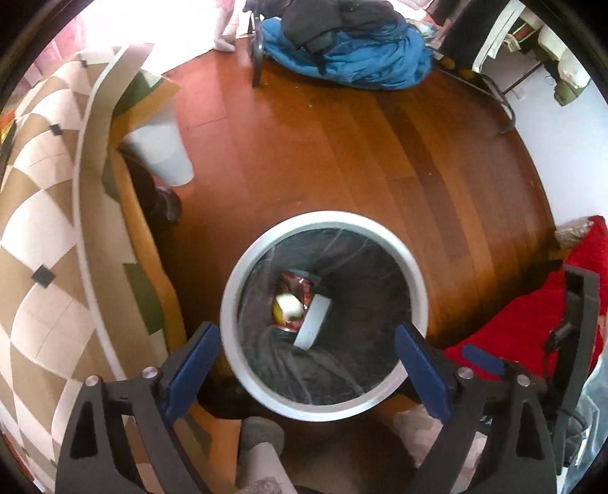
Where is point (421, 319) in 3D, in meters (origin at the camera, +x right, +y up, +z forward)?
(0.145, -0.078, 0.260)

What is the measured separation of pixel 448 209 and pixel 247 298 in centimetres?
66.2

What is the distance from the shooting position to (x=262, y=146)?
53.3 centimetres

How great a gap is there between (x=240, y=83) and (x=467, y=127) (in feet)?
3.125

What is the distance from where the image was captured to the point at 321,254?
14.71 inches

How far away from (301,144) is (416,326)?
0.503 metres

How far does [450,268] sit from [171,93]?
0.778 m

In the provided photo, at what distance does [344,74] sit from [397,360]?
0.708 metres

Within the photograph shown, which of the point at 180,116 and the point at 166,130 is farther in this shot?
the point at 180,116

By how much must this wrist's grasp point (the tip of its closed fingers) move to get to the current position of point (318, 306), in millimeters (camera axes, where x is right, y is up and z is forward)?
(26, -61, 312)

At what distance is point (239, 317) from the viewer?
23.0cm

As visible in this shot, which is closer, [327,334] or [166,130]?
[166,130]

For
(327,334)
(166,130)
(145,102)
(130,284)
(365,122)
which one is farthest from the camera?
(365,122)

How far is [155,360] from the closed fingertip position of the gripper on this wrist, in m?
0.125

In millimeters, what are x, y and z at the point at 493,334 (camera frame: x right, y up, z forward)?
(476, -195, 425)

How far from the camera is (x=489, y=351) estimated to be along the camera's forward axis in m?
0.369

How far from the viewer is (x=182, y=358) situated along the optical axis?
0.077 metres

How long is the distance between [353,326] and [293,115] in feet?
1.825

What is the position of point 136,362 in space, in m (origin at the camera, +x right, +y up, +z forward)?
(-0.116, -0.072, 0.117)

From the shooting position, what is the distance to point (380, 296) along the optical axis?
338mm

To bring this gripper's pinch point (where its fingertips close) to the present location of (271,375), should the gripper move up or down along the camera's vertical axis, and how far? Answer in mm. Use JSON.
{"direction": "down", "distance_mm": 110}

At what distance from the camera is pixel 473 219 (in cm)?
64.7

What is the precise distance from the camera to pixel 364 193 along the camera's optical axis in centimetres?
56.8

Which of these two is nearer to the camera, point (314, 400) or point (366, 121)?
point (314, 400)

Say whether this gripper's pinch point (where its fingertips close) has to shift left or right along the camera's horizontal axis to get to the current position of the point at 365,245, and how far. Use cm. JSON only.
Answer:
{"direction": "right", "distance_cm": 7.7}

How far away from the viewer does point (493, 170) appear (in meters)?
0.731

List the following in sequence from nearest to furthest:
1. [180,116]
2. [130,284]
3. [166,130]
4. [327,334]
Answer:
[130,284], [166,130], [327,334], [180,116]
